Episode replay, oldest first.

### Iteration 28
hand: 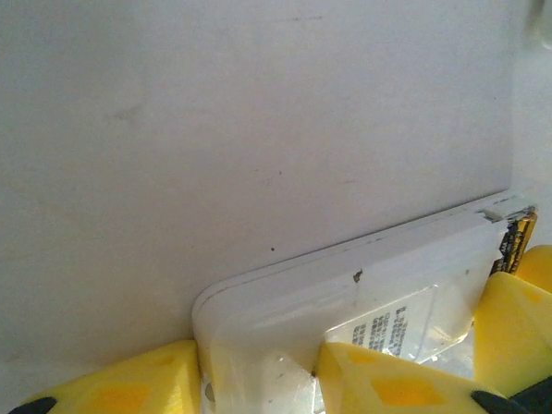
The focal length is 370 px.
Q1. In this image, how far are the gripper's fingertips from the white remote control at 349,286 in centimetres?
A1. 2.9


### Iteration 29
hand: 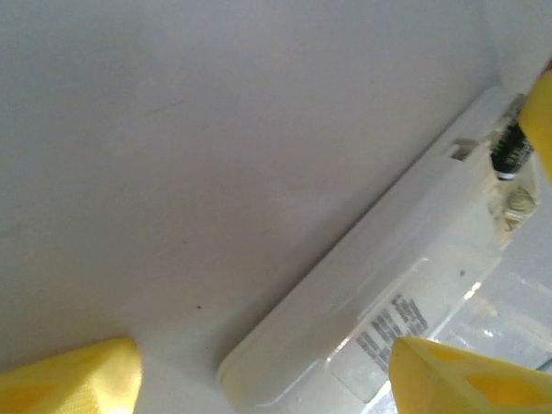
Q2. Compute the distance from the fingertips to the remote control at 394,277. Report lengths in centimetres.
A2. 4.3


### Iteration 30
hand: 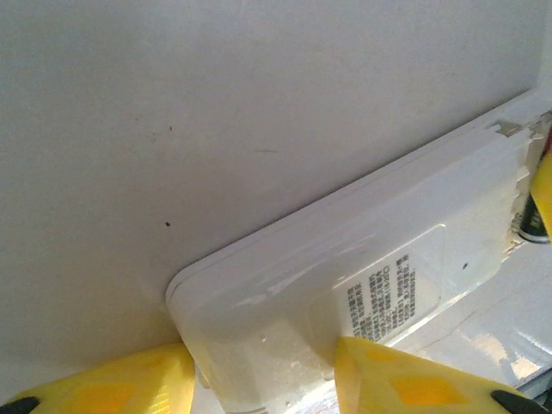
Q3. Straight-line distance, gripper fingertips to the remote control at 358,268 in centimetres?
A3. 3.4


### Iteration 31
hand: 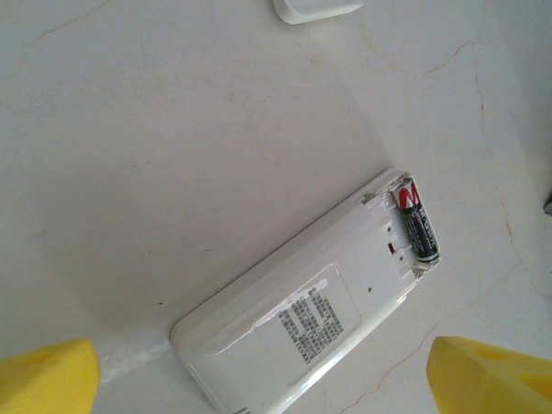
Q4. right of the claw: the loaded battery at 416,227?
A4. Yes


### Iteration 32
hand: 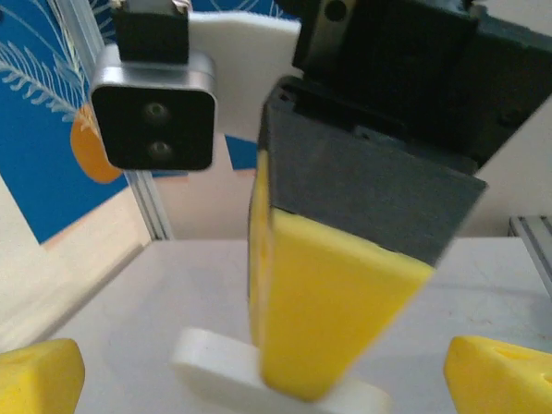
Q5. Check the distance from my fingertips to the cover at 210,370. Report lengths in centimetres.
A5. 1.6

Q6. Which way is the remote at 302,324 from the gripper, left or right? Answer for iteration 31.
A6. right


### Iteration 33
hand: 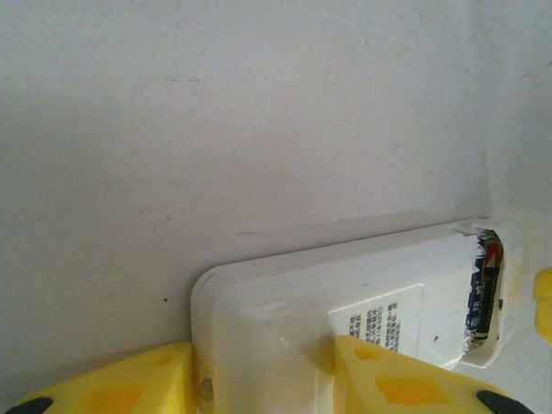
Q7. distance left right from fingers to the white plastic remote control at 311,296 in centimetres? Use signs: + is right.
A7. 1.2

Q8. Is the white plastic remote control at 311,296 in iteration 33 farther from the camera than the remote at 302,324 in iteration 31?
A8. No

